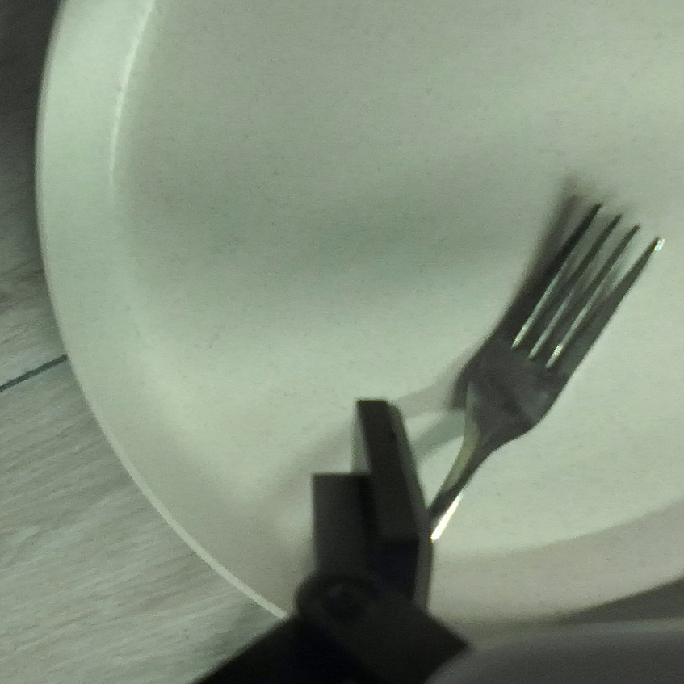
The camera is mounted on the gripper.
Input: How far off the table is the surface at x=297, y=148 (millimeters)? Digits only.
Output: 0
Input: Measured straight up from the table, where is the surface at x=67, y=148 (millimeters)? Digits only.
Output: 20
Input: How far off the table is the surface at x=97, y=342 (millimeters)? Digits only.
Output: 18
